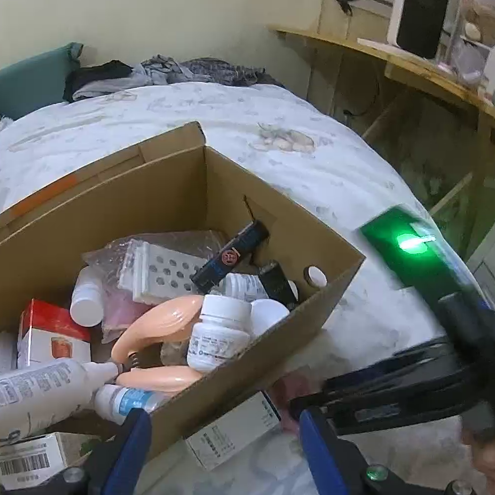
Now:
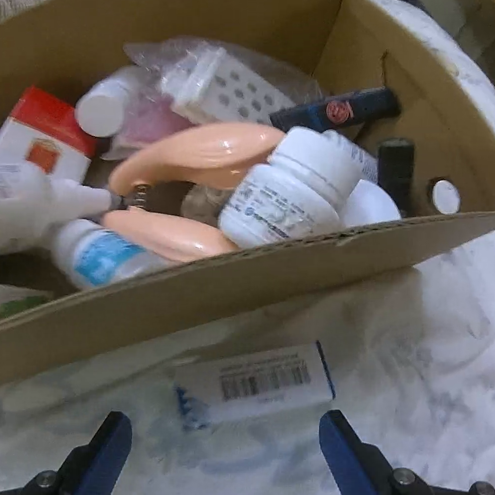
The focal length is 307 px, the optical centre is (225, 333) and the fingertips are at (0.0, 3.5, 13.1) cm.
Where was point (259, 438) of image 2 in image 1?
[262, 476]
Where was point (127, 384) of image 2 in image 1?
[169, 474]
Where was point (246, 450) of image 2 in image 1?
[257, 487]
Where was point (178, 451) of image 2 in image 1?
out of view
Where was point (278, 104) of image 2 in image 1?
[192, 266]
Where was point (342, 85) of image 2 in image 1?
[228, 225]
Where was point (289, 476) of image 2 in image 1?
[293, 493]
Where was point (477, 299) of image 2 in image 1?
[380, 323]
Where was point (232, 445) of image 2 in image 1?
[247, 487]
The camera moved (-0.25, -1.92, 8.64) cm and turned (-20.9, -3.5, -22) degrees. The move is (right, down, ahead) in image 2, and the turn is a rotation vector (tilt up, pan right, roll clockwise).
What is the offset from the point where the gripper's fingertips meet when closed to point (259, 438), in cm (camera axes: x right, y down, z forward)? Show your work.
In image 1: (262, 476)
Lens distortion: too large to triangulate
Depth by eye ≈ 14.0 cm
Right of the camera ≈ 1.6 cm
Down from the camera ≈ 5.0 cm
Offset = (right, down, depth) − fingertips = (1.6, 5.0, 14.0) − (0.0, 3.5, 13.1) = (1.6, 1.5, 0.9) cm
Would the fingertips close on that exact spot? maybe
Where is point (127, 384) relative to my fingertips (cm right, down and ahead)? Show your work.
In image 1: (169, 474)
Lens distortion: too large to triangulate
Depth by eye ≈ 13.8 cm
Right of the camera ≈ -4.7 cm
Down from the camera ≈ 2.4 cm
Offset = (right, down, depth) − fingertips = (-4.7, 2.4, 13.8) − (0.0, 3.5, 13.1) = (-4.7, -1.1, 0.7) cm
Would the fingertips close on that exact spot? maybe
